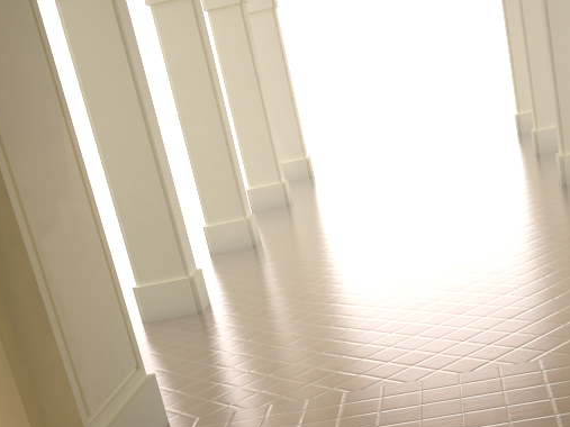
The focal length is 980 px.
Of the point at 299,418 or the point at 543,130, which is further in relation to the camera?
the point at 543,130

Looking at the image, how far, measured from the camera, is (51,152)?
22.6 ft

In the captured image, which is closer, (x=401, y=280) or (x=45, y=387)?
(x=45, y=387)

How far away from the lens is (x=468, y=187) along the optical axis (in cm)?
1637

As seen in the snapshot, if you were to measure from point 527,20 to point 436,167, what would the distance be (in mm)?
3173

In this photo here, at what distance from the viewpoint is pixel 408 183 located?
60.0ft

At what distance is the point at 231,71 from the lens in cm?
1877

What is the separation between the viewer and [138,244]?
1151 centimetres

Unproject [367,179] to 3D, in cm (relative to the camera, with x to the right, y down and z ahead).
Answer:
(164, -66, 2023)

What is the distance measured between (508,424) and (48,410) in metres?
2.97

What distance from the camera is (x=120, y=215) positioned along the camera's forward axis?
11.5 m

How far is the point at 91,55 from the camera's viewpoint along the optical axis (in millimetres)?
11219

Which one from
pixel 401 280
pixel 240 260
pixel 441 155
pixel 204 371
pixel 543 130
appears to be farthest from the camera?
pixel 441 155

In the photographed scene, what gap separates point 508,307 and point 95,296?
3.84 m

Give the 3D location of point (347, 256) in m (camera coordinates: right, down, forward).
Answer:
(0.81, 0.55, 12.85)

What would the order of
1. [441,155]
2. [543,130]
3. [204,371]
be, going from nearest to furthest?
1. [204,371]
2. [543,130]
3. [441,155]

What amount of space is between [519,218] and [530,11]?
20.4ft

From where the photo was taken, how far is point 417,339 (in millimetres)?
8504

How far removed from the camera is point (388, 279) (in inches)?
436

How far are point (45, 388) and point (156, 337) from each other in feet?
14.7

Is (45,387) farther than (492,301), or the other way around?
(492,301)

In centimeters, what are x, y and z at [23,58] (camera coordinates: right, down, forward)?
(-168, -95, 683)

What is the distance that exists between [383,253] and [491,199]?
2891mm
